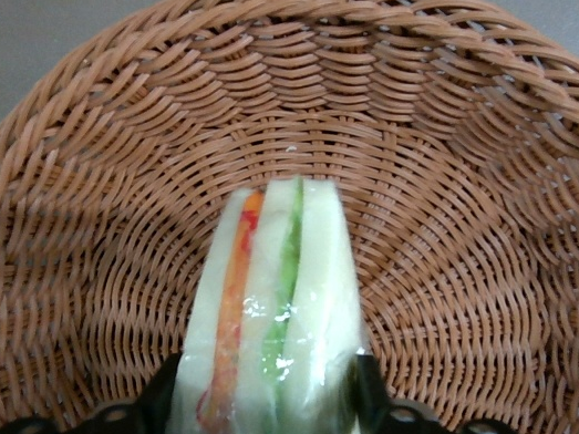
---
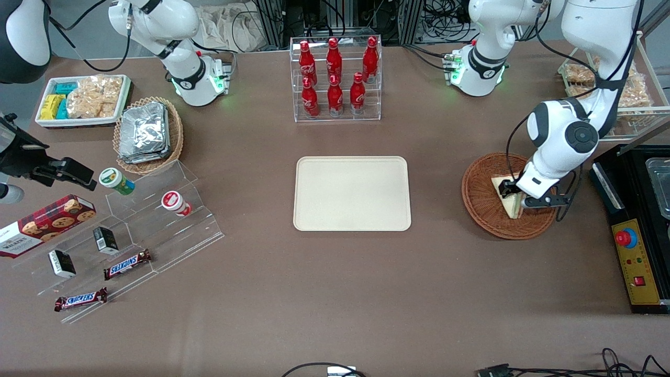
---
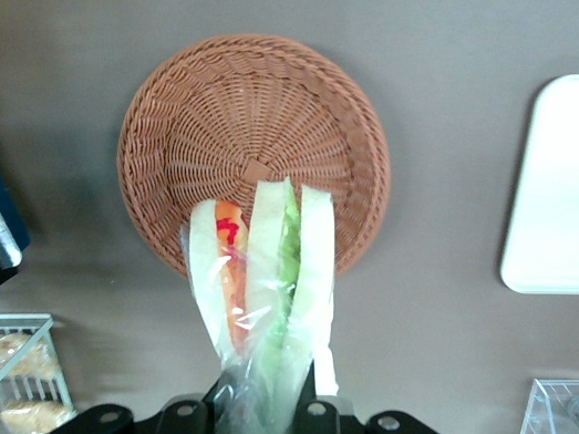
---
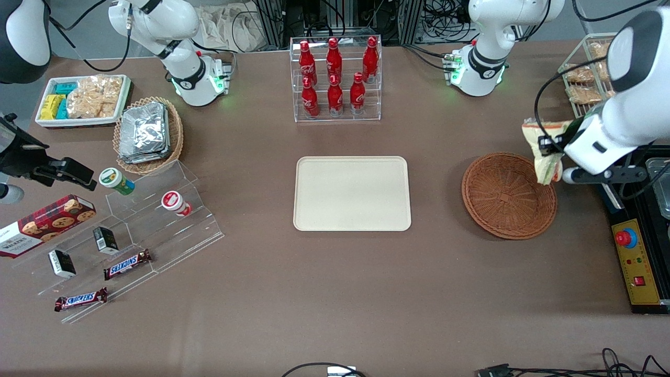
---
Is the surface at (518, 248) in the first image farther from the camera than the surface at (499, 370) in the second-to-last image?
no
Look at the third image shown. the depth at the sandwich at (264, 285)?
14.0 centimeters
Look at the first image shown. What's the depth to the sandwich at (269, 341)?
13.6 centimeters
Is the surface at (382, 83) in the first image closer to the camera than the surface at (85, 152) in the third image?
yes
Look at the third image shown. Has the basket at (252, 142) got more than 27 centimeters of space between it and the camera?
yes
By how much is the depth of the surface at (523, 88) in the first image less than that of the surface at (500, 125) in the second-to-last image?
33.5 centimeters
